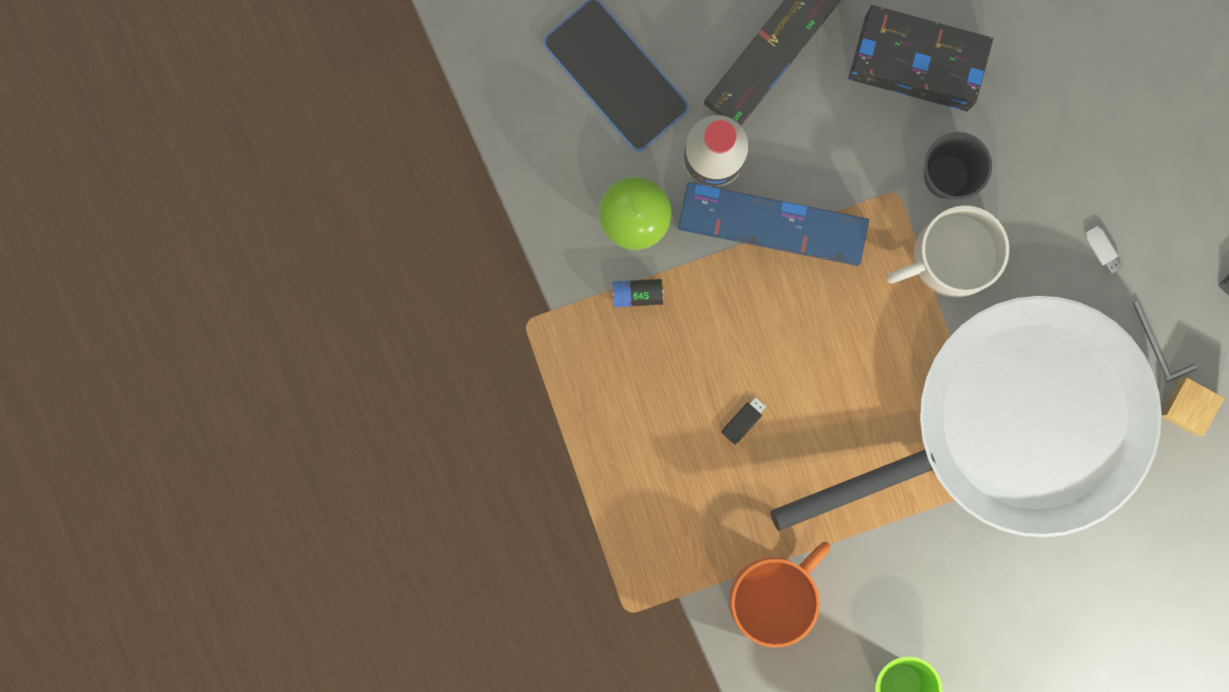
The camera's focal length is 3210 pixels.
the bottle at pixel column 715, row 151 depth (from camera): 3.0 m
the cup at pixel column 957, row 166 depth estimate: 3.2 m
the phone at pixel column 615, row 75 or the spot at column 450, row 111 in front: The phone at pixel column 615, row 75
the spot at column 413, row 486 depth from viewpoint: 4.0 m
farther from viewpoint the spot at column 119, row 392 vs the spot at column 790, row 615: The spot at column 119, row 392
